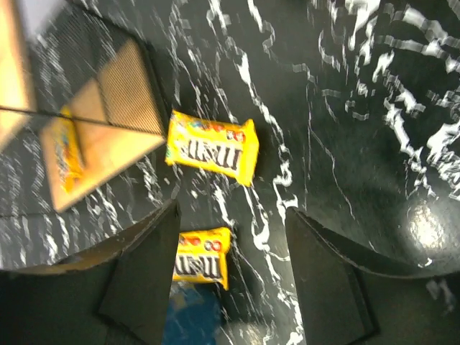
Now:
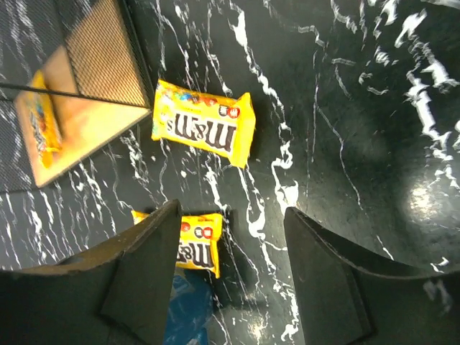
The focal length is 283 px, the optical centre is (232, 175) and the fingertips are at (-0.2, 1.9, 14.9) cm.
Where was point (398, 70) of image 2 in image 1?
[376, 99]
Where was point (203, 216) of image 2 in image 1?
[211, 230]
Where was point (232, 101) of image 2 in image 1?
[237, 127]
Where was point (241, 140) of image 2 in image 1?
[246, 161]
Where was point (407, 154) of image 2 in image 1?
[389, 167]
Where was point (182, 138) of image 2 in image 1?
[194, 160]
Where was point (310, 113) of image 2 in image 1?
[305, 136]
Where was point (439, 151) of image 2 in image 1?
[415, 163]
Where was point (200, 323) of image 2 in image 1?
[209, 334]
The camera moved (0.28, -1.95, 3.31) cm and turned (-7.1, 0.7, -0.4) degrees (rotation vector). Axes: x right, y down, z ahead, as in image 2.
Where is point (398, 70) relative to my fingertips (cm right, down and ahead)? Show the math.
Match in image 1: (376, 99)
Lens distortion: small
Without the rotation = (376, 99) rotated by (7.1, -0.7, 0.4) degrees = (378, 62)
Disparity in x = 378 - 398 = -20 px
Pixels from centre = 378 - 232 = 146 px
Depth = (focal length * move right - pixels from centre * move ahead) / disparity = (283 * 0.28 - 146 * 3.31) / (-20) = (79.24 - 483.26) / (-20) = -404.02 / (-20) = 20.2 cm
Right of the camera ≈ 12.0 cm
Down from the camera ≈ -7.6 cm
Offset = (right, down, depth) - fingertips = (12.0, -7.6, 20.2) - (-0.2, 1.9, 14.9) = (12.2, -9.5, 5.3) cm
Between the fingers? no
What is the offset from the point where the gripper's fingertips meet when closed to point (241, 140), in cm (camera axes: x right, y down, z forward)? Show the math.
Match in image 1: (246, 161)
Lens distortion: small, but the shift is too small to rely on once the turn is undone
Depth by eye ≈ 25.4 cm
Right of the camera = (x - centre x) * depth / focal length = (241 - 232) * 25.4 / 283 = 0.8 cm
Down from the camera = (y - centre y) * depth / focal length = (140 - 175) * 25.4 / 283 = -3.1 cm
Offset = (right, down, depth) - fingertips = (0.8, -3.1, 25.4) - (-0.2, 1.9, 14.9) = (1.0, -5.0, 10.5) cm
Between the fingers? no
